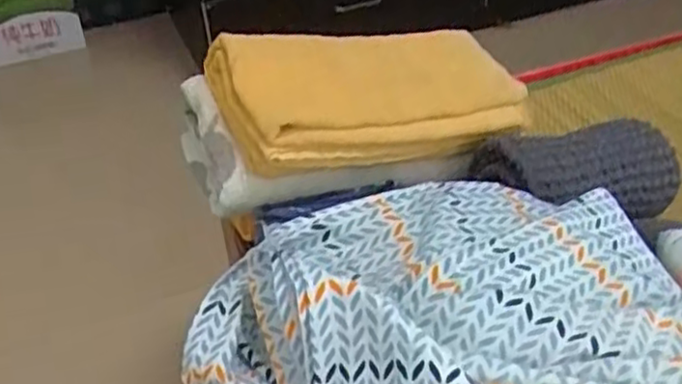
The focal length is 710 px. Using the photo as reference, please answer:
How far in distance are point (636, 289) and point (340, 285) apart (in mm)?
213

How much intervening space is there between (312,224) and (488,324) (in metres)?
0.175

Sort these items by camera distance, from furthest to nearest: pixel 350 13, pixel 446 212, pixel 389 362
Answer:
pixel 350 13 → pixel 446 212 → pixel 389 362

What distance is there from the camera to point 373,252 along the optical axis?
553 mm

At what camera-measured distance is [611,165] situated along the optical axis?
667 mm

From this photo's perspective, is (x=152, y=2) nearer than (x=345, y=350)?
No

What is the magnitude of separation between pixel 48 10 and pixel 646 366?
1868 millimetres

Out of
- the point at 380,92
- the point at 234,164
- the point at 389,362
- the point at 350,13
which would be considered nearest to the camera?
the point at 389,362

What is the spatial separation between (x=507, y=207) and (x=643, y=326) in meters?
0.146

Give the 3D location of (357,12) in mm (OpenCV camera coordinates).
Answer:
(45, -478, 1880)

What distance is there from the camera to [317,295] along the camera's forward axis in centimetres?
44.7

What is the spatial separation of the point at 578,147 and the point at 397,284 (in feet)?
0.914

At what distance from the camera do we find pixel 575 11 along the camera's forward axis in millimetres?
2131

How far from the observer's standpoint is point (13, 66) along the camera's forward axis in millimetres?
2055

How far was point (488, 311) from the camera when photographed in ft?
1.485

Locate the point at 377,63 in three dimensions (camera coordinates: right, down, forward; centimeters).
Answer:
(3.8, -13.4, 73.4)

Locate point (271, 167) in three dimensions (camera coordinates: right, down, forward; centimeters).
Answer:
(-6.0, -2.1, 61.3)

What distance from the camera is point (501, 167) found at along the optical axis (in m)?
0.662

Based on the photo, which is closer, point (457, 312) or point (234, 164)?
point (457, 312)

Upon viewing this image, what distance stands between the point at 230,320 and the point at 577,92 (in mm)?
659

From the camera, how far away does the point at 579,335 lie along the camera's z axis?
43.8 centimetres

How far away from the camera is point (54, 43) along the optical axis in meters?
2.013

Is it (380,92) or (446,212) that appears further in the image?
(380,92)
